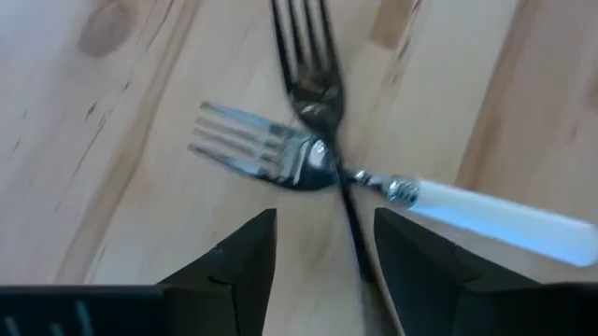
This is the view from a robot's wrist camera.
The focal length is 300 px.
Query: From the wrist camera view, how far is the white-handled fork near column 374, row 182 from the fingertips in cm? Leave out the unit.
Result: 3.1
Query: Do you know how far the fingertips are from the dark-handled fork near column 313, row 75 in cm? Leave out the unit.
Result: 6.2
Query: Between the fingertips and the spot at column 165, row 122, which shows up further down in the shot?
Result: the fingertips
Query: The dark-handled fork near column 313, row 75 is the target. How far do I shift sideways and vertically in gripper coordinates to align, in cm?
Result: 0.5 left and 5.0 up
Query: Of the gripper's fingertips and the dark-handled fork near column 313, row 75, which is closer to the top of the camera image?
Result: the dark-handled fork near column 313, row 75
